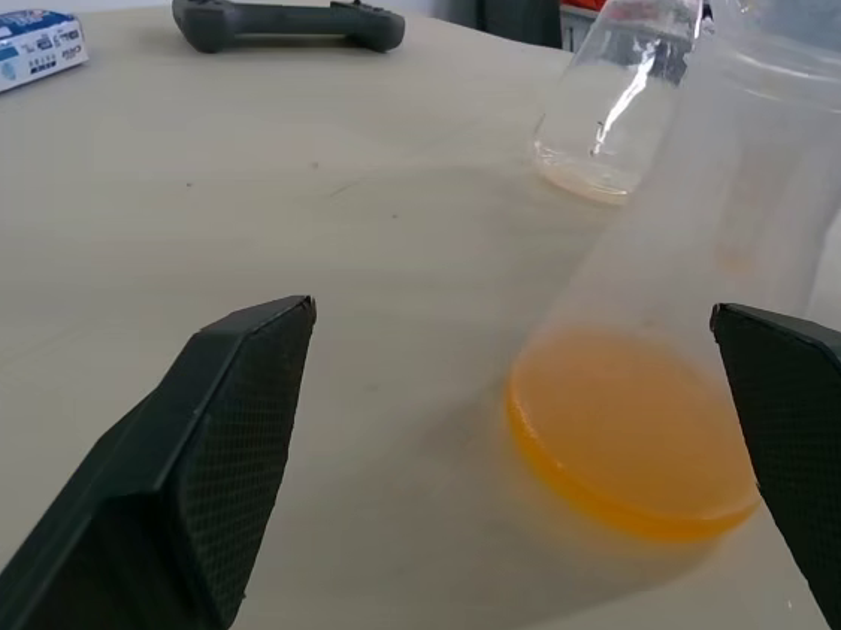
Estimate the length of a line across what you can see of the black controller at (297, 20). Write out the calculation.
Physical size ≈ 22.1 cm
Edge pixels: (171, 10), (404, 29)
Size in the image = √((404 − 171)² + (29 − 10)²) = 234 px
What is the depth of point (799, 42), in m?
0.114
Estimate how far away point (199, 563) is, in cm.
6.0
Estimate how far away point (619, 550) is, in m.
0.165
